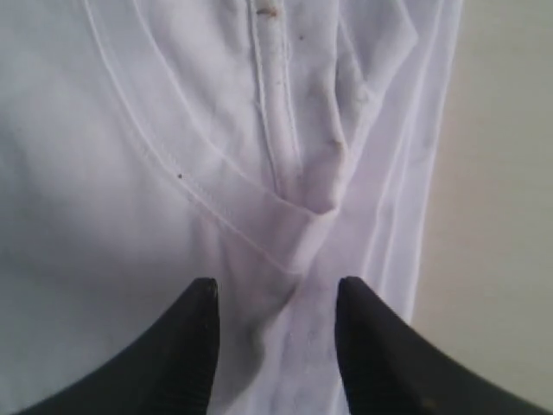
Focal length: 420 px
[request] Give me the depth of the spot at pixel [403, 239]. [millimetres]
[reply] 128
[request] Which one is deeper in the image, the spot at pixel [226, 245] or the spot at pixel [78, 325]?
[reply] spot at pixel [78, 325]
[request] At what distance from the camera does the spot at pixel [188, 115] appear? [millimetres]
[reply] 142
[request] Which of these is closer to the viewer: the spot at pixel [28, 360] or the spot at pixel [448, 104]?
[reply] spot at pixel [448, 104]
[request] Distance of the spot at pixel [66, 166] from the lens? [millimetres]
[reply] 160
